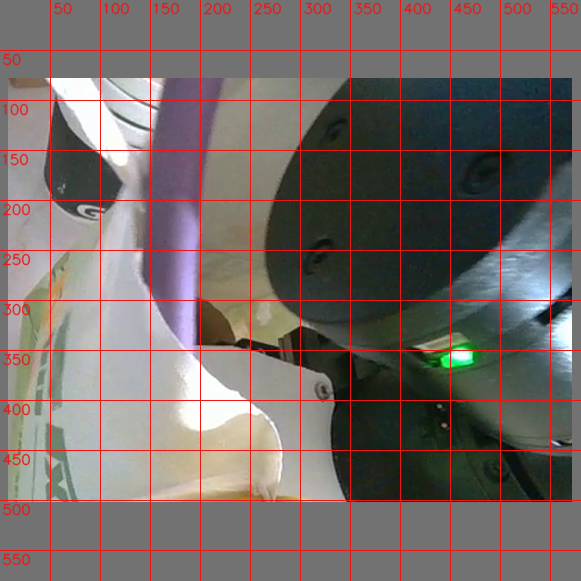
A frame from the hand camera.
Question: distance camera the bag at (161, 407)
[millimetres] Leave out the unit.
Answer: 89

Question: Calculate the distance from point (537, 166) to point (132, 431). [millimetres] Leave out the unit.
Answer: 75

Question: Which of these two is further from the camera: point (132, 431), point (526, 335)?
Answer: point (132, 431)

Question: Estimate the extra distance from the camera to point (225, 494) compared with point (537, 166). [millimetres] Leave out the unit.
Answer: 25

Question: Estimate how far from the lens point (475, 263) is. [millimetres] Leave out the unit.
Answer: 65

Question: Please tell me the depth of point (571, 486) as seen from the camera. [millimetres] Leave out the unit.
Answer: 123

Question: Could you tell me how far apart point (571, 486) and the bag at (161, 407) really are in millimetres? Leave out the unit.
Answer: 94

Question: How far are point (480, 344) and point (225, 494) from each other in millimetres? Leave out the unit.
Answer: 47

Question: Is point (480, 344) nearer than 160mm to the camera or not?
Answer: yes

